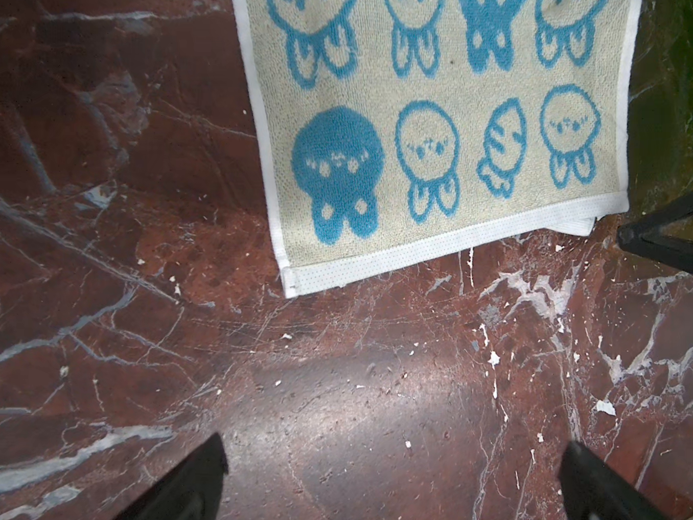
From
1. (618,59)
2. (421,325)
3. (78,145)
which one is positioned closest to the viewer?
(78,145)

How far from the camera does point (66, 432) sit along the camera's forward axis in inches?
7.26

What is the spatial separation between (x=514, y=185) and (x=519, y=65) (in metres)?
0.077

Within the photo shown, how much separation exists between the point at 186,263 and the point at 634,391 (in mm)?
372

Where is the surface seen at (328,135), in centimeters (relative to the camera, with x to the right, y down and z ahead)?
(-0.9, -6.7, 20.2)

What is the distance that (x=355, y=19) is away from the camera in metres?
0.200

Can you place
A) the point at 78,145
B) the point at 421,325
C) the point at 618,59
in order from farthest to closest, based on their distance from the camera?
the point at 618,59
the point at 421,325
the point at 78,145

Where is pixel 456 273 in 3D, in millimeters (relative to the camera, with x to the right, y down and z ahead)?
(76, 9, 228)

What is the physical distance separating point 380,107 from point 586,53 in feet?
0.564

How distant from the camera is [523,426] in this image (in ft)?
0.826

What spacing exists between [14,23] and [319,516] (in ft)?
0.914

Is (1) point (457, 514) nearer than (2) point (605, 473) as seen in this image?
No

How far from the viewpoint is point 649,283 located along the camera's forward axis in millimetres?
275

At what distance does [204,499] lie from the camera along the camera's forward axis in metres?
0.090

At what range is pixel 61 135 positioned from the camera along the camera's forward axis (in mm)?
176

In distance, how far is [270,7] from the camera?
0.626ft

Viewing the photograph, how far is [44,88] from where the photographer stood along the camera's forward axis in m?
0.173

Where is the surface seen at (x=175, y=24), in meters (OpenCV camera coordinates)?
(-0.082, -0.107, 0.182)

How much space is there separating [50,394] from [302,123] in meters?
0.175

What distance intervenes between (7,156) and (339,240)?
0.151m

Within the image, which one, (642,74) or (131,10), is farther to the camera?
(642,74)

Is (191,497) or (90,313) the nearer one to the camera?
(191,497)

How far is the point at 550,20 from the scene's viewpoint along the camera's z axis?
0.751 ft
